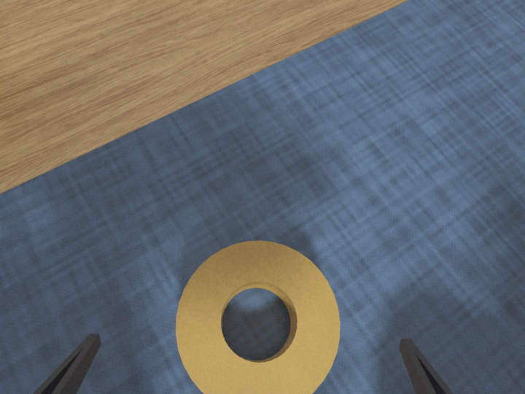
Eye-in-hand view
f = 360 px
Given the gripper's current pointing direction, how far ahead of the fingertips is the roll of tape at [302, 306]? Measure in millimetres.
36
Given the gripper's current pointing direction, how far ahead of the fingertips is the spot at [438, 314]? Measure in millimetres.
53
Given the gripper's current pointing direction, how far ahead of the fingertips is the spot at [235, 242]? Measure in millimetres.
70
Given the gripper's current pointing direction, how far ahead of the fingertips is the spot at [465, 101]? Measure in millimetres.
147
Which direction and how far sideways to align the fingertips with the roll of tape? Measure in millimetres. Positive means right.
21
